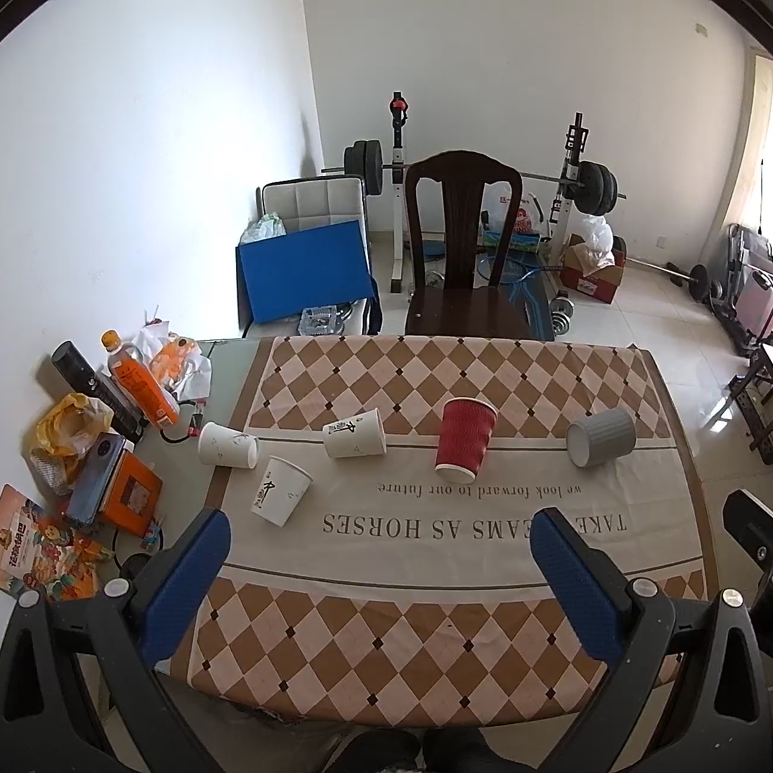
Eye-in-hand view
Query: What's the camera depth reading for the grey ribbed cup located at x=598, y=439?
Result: 488 mm
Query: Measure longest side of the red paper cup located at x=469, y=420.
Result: 127 mm
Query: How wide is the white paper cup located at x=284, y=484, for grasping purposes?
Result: 62 mm
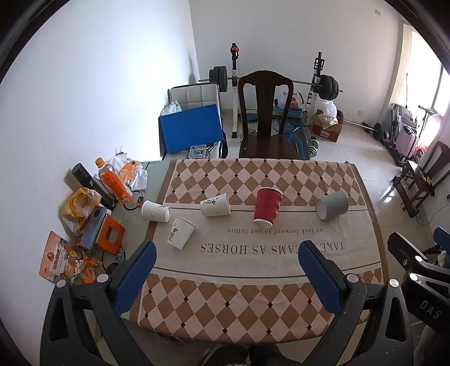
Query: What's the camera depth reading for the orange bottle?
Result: 497 mm
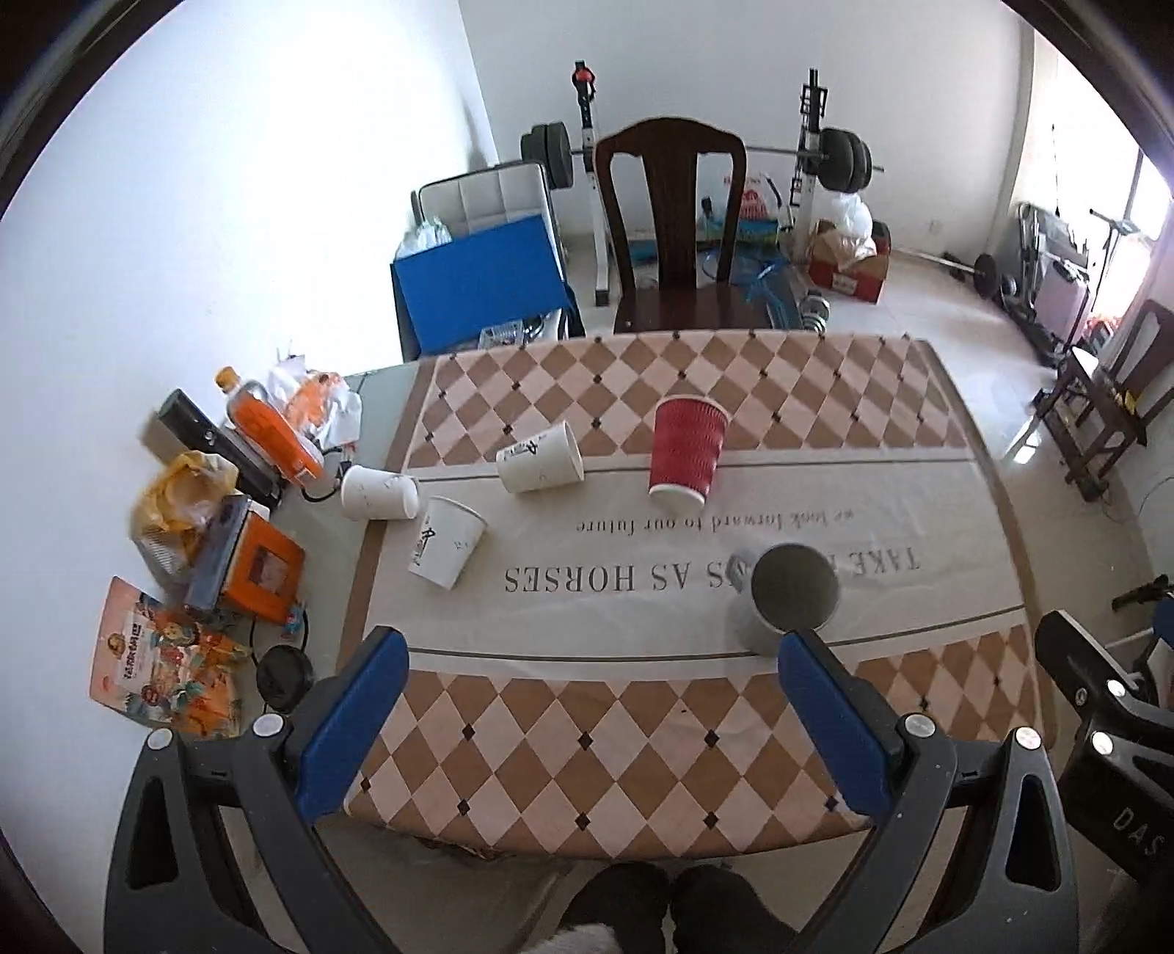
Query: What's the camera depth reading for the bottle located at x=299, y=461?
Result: 562 mm
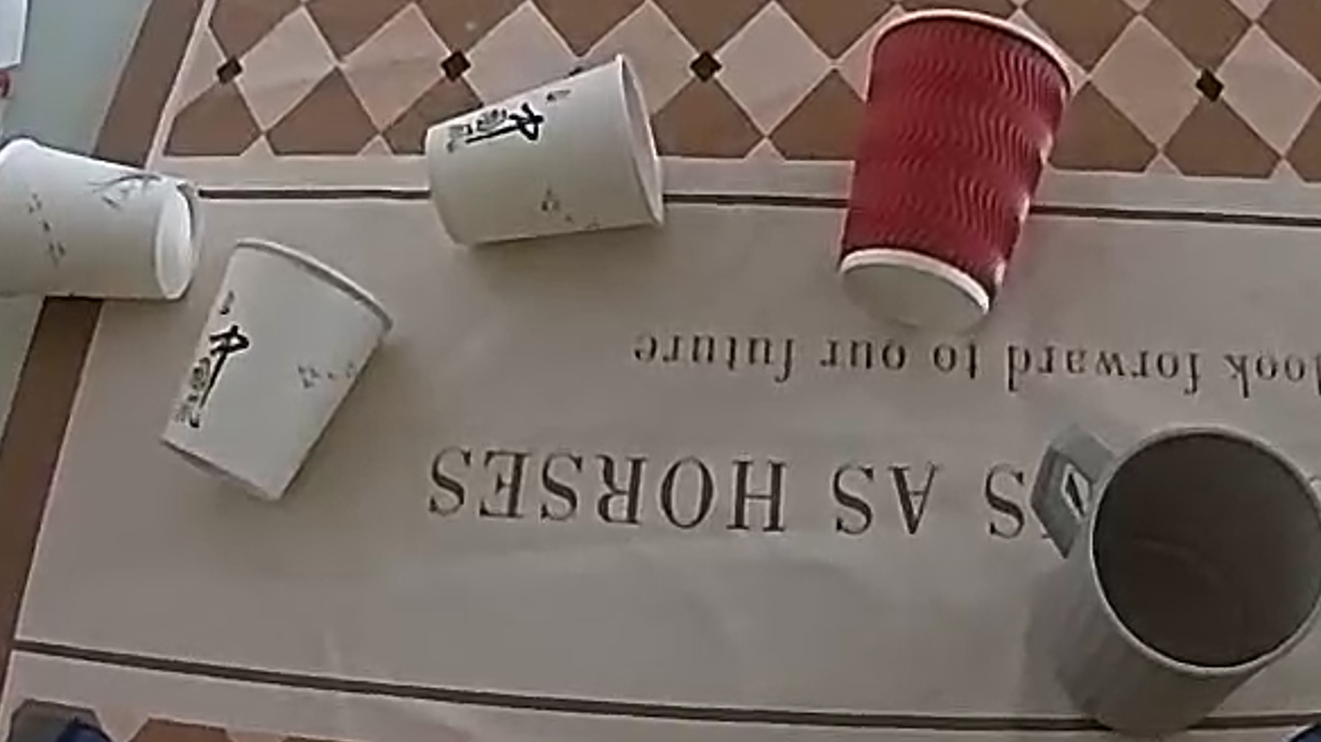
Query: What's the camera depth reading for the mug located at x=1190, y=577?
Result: 469 mm
